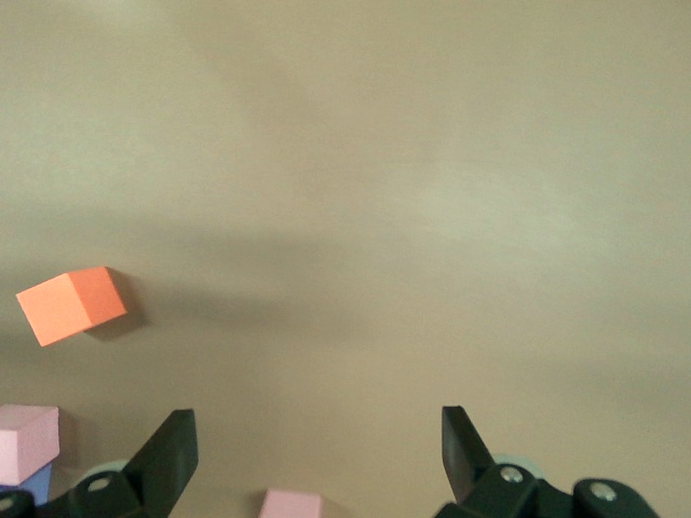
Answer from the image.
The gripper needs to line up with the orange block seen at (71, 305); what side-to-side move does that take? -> Left 10.4 inches
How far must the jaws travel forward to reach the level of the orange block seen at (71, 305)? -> About 10.0 inches
